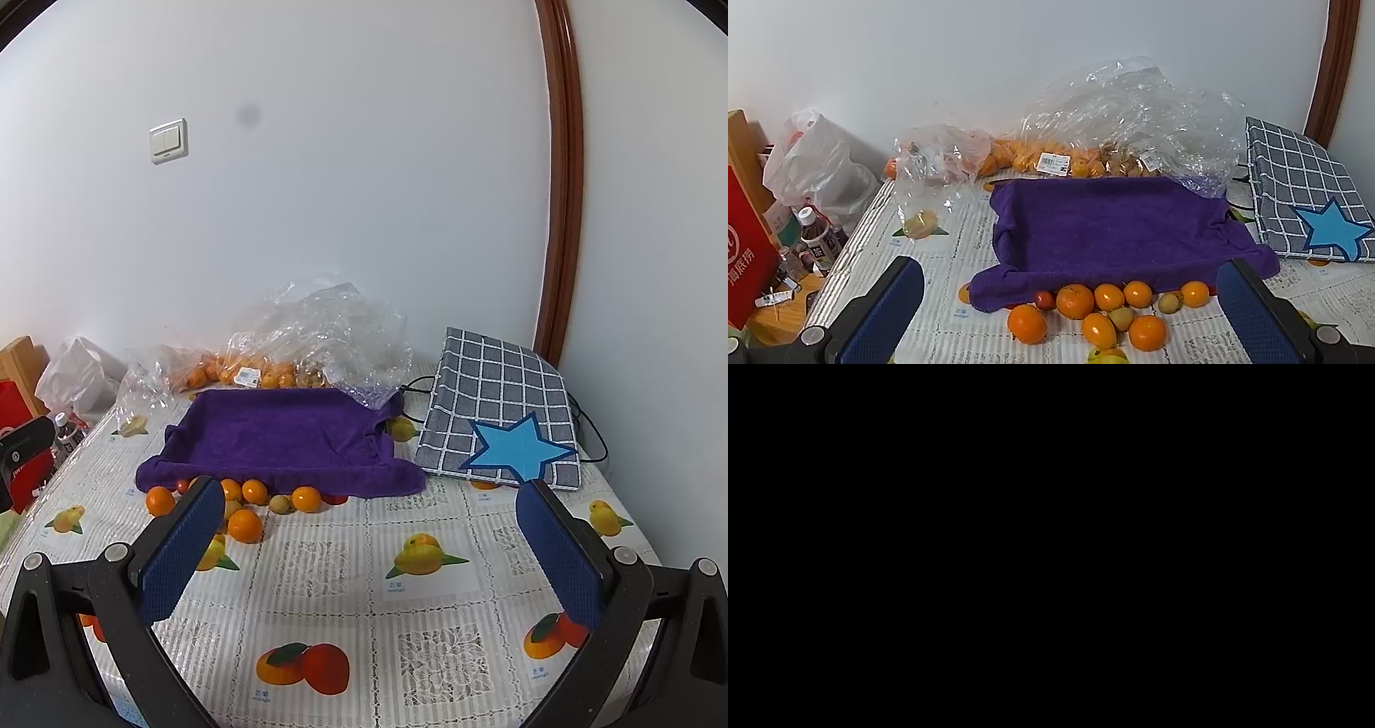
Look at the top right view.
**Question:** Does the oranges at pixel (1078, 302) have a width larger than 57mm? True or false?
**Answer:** false

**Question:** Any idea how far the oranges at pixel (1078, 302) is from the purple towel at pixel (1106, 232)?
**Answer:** about 155mm

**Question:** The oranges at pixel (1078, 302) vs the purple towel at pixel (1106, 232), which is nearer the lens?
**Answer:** the oranges

